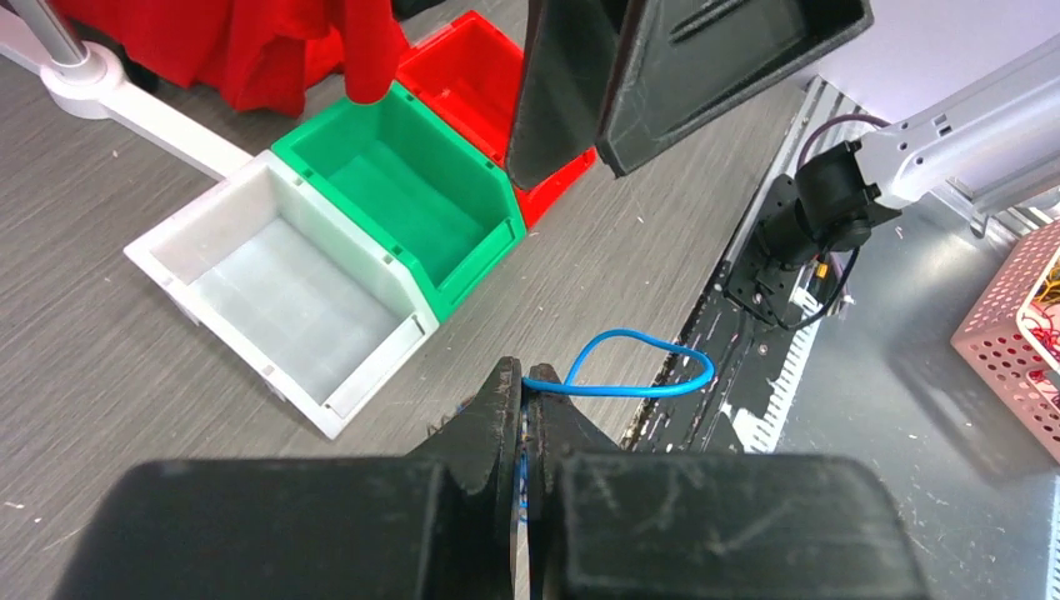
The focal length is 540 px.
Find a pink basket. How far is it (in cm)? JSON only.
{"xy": [995, 343], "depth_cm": 59.9}
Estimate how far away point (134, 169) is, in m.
0.443
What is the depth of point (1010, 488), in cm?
59.2
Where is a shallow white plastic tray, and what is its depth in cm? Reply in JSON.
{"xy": [266, 265], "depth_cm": 44.5}
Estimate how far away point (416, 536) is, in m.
0.035
